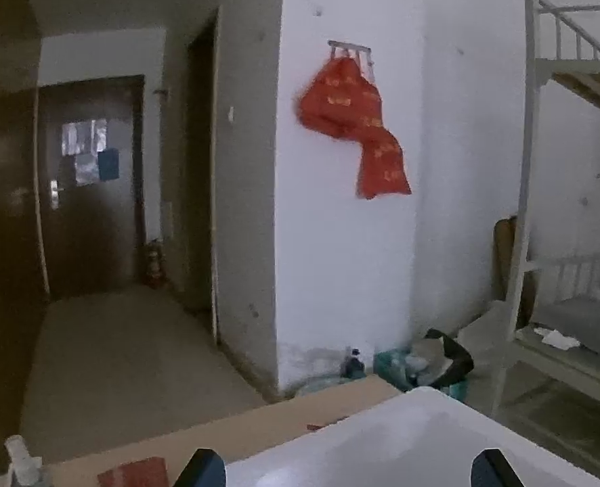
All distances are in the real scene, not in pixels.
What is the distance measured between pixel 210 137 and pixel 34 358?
1.743 meters

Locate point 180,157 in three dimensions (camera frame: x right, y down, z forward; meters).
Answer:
(-0.854, -0.642, 2.883)

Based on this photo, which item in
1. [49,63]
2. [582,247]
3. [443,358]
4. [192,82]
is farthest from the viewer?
[49,63]

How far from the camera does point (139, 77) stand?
3.439m

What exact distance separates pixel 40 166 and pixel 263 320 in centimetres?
279.4

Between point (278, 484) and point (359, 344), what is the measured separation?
1.727 metres

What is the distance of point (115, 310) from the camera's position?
10.065 feet

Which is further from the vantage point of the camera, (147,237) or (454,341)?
(147,237)

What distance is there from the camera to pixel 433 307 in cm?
203.1

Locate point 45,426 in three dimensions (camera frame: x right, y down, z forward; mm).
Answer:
(-1230, 761, 1558)

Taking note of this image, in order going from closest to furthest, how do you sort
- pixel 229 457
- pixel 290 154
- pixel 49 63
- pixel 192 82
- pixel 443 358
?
pixel 229 457 < pixel 290 154 < pixel 443 358 < pixel 192 82 < pixel 49 63

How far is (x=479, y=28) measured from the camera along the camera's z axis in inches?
72.75

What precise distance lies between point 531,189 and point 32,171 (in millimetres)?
3557

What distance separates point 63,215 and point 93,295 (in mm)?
788

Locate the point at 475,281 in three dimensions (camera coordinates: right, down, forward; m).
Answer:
(0.963, 0.180, 2.152)

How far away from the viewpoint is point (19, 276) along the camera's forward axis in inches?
88.93

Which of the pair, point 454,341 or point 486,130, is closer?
point 454,341

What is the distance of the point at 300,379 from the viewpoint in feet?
5.684

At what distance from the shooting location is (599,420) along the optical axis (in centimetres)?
133.9

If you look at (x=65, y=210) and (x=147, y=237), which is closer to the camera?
(x=65, y=210)

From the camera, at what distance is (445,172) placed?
190.8 cm

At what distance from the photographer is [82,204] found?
11.140 ft

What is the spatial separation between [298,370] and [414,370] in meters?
0.521
